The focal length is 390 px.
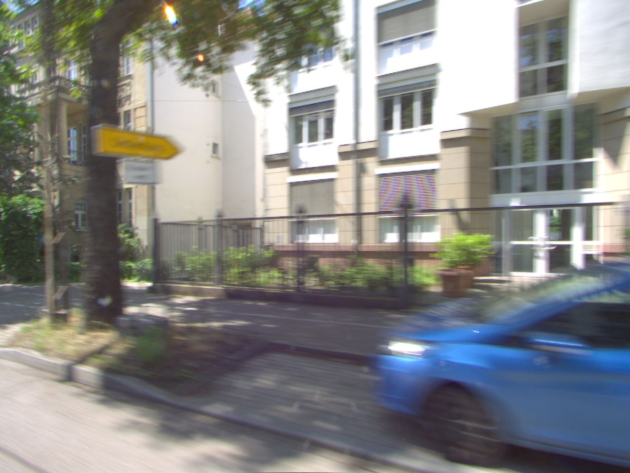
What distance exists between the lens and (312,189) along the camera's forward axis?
51.2 feet

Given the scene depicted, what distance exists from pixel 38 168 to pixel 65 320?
16.3m

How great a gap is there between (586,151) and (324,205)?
9715mm

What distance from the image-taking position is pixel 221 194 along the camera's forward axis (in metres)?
25.1

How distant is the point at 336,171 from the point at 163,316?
9278 millimetres

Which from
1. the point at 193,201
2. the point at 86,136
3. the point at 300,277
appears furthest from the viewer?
the point at 193,201

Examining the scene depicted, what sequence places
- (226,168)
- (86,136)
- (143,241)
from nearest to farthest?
(86,136)
(143,241)
(226,168)

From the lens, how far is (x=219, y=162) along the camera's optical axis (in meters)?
25.0

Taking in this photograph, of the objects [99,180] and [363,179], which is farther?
[363,179]

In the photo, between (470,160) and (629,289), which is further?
(470,160)

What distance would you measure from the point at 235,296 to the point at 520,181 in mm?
10634

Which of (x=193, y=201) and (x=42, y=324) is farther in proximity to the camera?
(x=193, y=201)

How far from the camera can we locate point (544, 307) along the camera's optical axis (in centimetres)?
315

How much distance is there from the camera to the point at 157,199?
20.5 meters

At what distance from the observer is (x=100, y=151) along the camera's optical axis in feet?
15.9

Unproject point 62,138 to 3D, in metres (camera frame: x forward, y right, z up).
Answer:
(6.50, -4.36, 1.62)

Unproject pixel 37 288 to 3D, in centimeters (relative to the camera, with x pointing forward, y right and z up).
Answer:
(1228, -910, -165)

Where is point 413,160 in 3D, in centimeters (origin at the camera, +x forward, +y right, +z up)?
(1377, 343, 256)

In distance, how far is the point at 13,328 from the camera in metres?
6.97

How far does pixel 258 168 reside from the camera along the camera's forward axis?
79.5 feet

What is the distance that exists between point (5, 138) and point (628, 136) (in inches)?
795

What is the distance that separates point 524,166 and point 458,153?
2.04m

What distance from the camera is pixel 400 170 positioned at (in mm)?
13955
